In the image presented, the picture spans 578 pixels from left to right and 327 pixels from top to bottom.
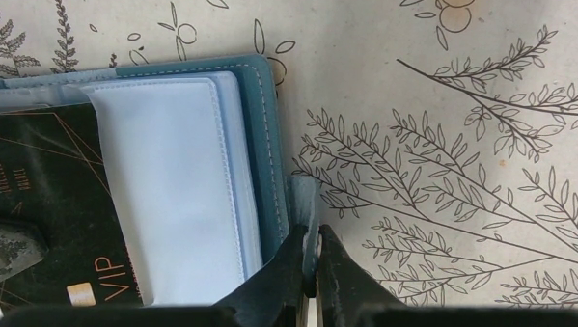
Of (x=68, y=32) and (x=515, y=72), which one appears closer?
(x=515, y=72)

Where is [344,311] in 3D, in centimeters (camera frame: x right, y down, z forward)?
(1.0, 2.7, 7.3)

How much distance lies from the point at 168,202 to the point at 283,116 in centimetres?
5.3

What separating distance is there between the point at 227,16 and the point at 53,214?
0.096m

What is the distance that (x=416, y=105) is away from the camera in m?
0.129

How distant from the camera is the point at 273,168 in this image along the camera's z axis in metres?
0.142

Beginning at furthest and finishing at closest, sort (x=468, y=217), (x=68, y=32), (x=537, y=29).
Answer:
(x=68, y=32) → (x=468, y=217) → (x=537, y=29)

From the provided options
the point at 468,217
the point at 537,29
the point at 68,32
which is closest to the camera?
the point at 537,29

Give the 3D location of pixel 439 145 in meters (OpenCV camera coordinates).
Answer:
(0.048, -0.006, 0.131)

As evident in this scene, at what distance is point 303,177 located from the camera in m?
0.146

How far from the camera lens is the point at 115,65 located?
0.153 m

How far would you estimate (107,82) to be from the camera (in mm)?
148

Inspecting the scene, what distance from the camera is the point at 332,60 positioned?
0.132 m

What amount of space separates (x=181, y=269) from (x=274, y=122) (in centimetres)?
7.1

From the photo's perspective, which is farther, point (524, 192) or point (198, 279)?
point (198, 279)

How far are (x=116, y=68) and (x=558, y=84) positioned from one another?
14.4cm

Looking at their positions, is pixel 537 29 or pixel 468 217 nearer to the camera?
pixel 537 29

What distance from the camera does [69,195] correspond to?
0.156m

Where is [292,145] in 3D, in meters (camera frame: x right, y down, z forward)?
(0.001, -0.006, 0.144)

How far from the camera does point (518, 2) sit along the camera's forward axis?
4.49 inches

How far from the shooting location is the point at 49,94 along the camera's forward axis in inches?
5.96

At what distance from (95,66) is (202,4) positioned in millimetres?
48
